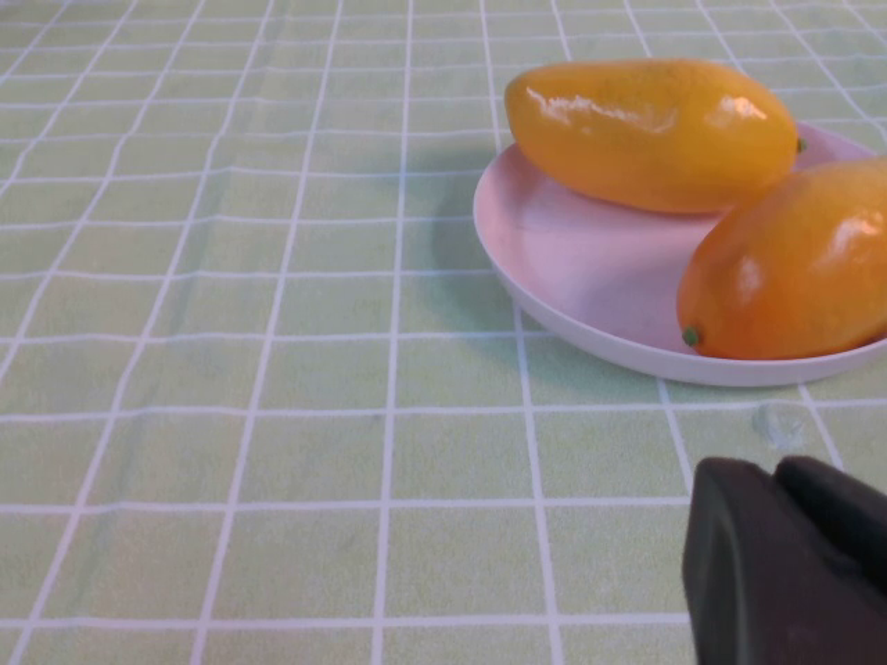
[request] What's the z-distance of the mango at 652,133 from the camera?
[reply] Approx. 13.2 inches.
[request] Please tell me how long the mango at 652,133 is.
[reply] Approx. 4.5 inches.
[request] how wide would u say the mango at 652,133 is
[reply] Approx. 2.4 inches.
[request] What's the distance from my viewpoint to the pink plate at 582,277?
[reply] Approx. 13.5 inches.
